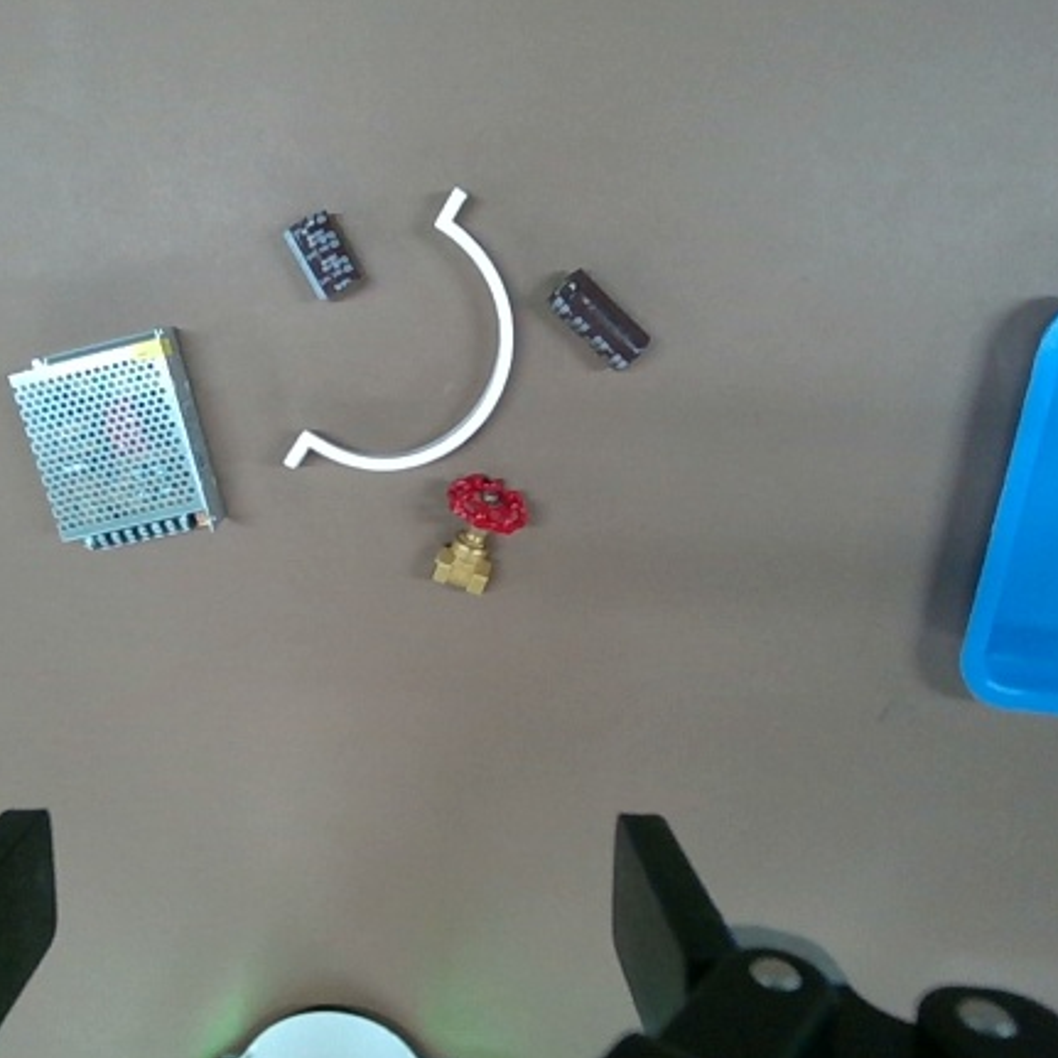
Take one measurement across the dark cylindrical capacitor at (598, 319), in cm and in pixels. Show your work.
Real span ≈ 6.4 cm
Edges: (561, 282), (636, 357)
Span in the image = √((636 - 561)² + (357 - 282)²) = 106 px
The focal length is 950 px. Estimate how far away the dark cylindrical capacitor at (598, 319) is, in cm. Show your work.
Distance from the camera = focal length · real span / span in the image = 950 · 6.4 / 106 = 57.4 cm
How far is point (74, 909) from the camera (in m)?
0.717
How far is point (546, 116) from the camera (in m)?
0.567
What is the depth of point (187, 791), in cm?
68.8
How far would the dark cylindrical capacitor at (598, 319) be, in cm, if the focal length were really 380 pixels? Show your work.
Distance from the camera = focal length · real span / span in the image = 380 · 6.4 / 106 = 22.9 cm
